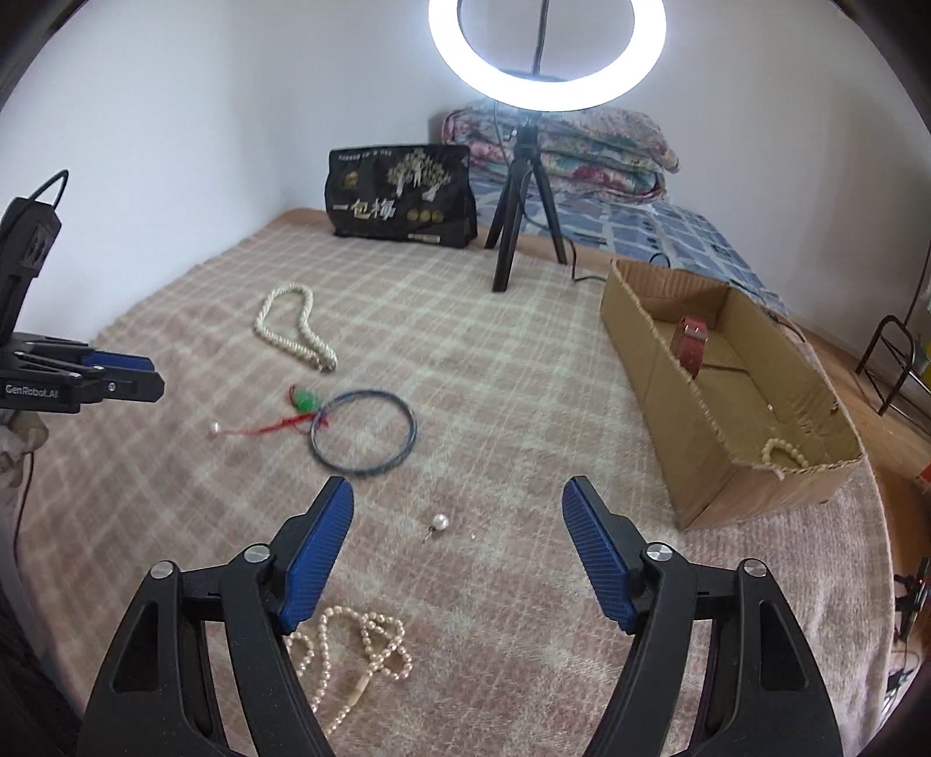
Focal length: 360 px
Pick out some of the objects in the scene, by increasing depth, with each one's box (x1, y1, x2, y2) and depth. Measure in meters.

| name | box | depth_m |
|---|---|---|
| cardboard box | [600, 259, 863, 529] | 0.219 |
| red leather belt | [670, 316, 708, 378] | 0.226 |
| pearl necklace | [254, 282, 337, 372] | 0.290 |
| black tripod | [485, 120, 567, 292] | 0.372 |
| black snack bag | [325, 144, 477, 248] | 0.445 |

